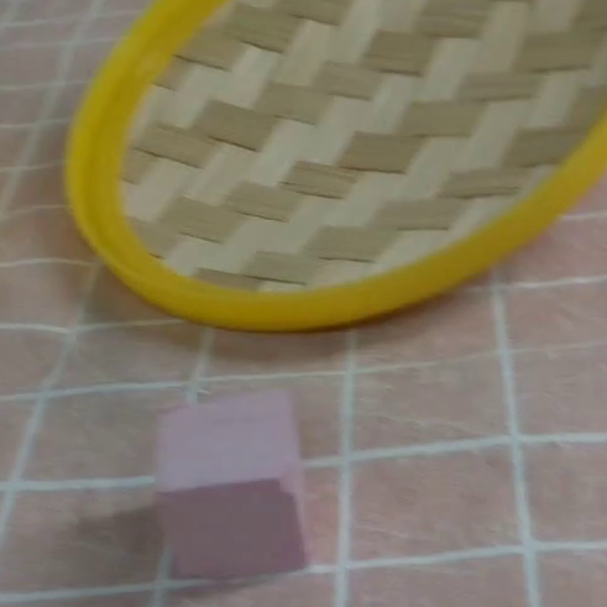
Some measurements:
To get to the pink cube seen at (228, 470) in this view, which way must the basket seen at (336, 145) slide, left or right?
left
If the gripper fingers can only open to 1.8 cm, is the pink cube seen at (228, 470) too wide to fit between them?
Yes.
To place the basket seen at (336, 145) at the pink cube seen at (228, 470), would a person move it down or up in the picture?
down
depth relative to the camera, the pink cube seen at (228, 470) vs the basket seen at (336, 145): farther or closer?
closer
